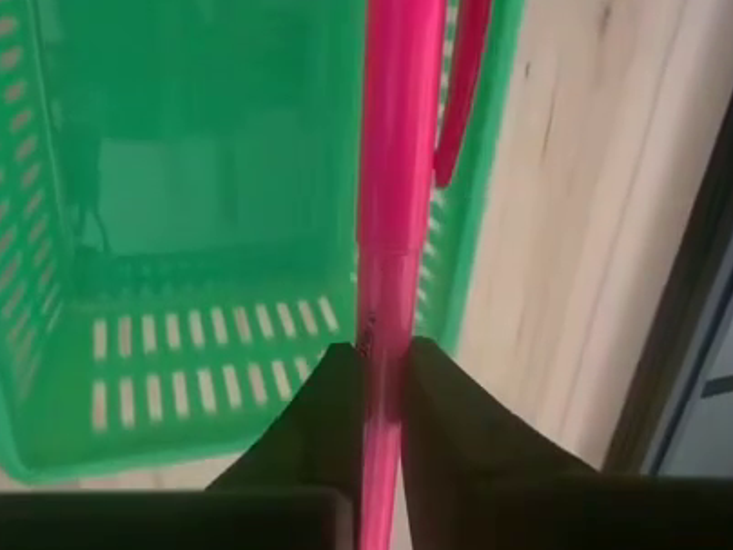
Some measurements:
The spot at column 684, row 93 is at a depth of 22.1 cm.
As for the green basket at column 68, row 373 and the spot at column 659, row 434, the farther away is the spot at column 659, row 434.
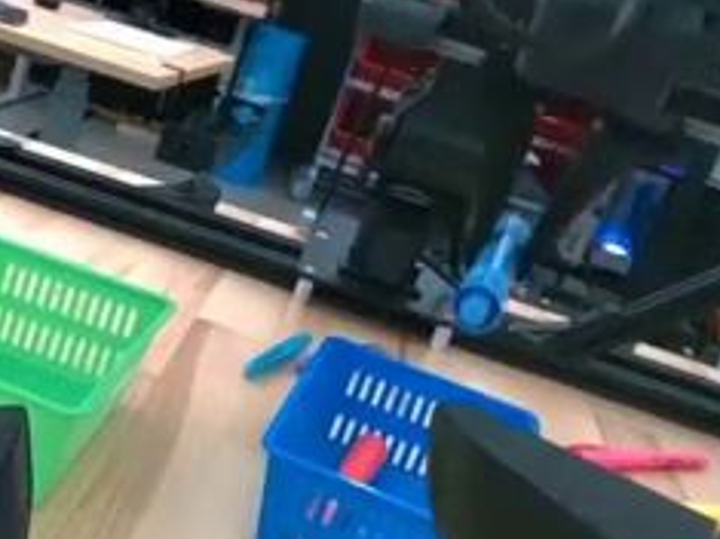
The spot at column 617, row 111 is at a depth of 38.1 cm.
As for the spot at column 163, row 280 and the spot at column 577, row 22, the farther away is the spot at column 163, row 280.
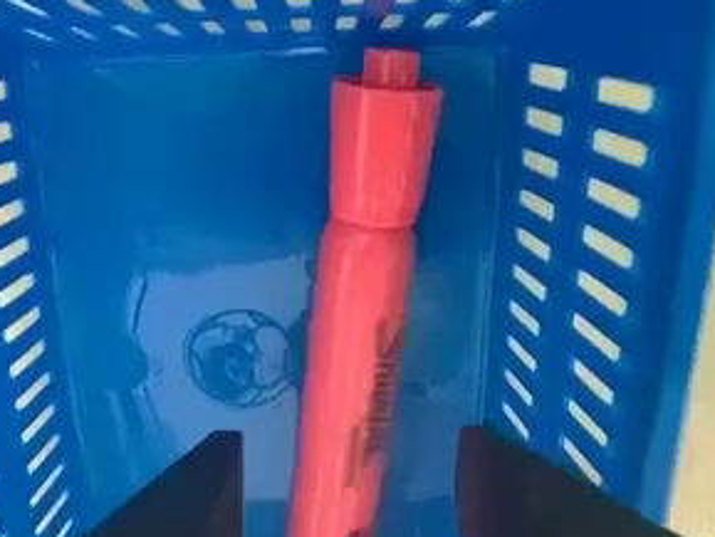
The red marker at column 355, row 369 is at a depth of 14.2 cm.
As for the spot at column 315, row 360 and the spot at column 55, row 3, the farther away is the spot at column 315, row 360.
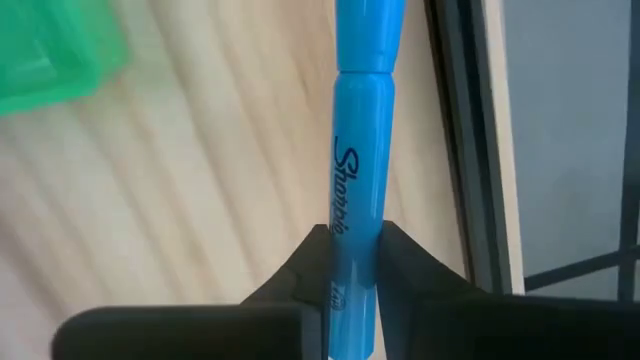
The light-blue plastic marker at column 361, row 150 is at a depth of 8.2 cm.
As for the spot at column 313, row 201 and the spot at column 206, row 45, the farther away is the spot at column 313, row 201.
